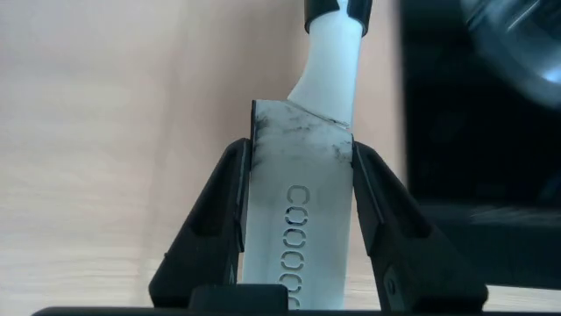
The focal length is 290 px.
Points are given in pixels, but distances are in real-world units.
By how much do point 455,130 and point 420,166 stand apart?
0.043 meters

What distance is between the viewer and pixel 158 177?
0.218 meters

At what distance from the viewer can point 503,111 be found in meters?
0.227

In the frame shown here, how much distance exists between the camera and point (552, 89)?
8.83 inches

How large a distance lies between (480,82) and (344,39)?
6.51 inches

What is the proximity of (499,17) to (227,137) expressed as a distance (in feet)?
0.815

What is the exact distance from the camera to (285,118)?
5.06 inches

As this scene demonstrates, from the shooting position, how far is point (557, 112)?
22.6 cm

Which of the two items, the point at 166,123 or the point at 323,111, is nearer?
the point at 323,111

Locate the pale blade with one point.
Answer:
(298,202)

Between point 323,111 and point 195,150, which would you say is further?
point 195,150

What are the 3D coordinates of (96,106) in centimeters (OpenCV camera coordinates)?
(-15.0, -4.3, 23.5)

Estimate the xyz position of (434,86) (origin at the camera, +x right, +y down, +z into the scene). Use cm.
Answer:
(12.8, -6.0, 23.5)

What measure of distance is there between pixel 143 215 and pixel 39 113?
12.8cm

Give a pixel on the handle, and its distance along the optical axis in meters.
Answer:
(337, 53), 0.136 meters

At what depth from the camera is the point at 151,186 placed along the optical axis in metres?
0.217

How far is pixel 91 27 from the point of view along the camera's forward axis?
0.257 m

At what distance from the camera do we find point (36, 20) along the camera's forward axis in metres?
0.261
